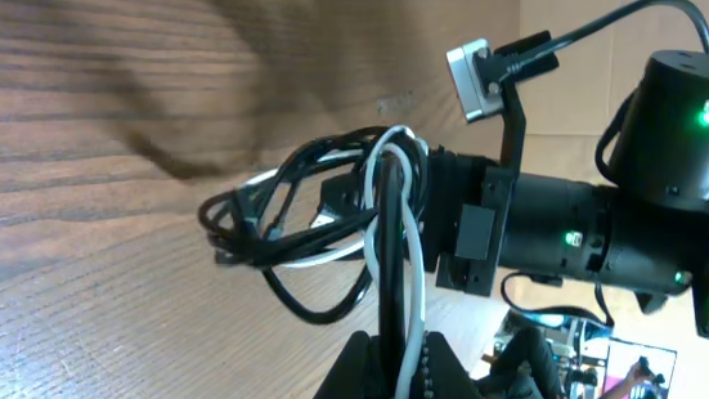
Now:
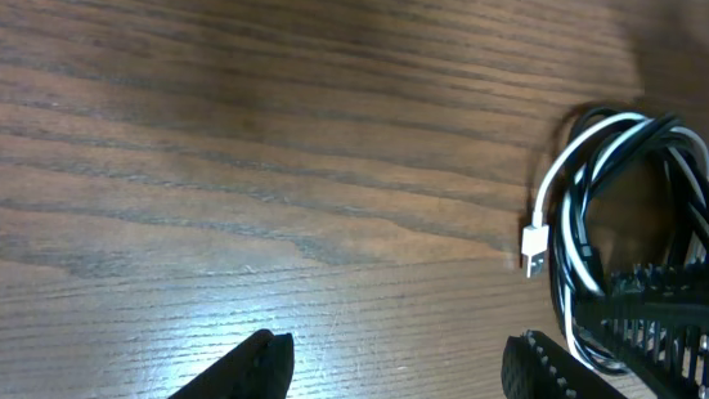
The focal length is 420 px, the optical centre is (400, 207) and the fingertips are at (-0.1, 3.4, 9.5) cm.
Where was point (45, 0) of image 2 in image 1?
out of view
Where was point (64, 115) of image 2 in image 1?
out of view
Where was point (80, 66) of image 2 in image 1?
out of view
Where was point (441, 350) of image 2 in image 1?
[155, 317]
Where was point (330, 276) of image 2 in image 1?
out of view
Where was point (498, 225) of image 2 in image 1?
[178, 192]
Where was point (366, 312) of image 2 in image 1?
[57, 314]
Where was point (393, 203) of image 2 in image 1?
[52, 201]
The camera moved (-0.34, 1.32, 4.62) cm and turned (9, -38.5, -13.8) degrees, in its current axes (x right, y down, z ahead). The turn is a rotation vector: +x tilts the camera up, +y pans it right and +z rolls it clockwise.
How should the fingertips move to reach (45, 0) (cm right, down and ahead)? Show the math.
Match in image 1: out of view, so can't triangulate
Estimated depth ~ 13.5 cm
Right of the camera ~ -11.6 cm
Down from the camera ~ -6.8 cm
Offset = (right, down, depth) - fingertips = (-11.6, -6.8, 13.5) - (-0.1, 3.4, 9.5) = (-11.5, -10.2, 4.0) cm
If I closed now, would that point be between the fingertips? no
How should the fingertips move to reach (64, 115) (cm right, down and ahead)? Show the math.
Match in image 1: out of view, so can't triangulate
Estimated depth ~ 14.1 cm
Right of the camera ~ -11.5 cm
Down from the camera ~ -3.2 cm
Offset = (right, down, depth) - fingertips = (-11.5, -3.2, 14.1) - (-0.1, 3.4, 9.5) = (-11.4, -6.6, 4.6) cm
If I closed now, would that point be between the fingertips? no
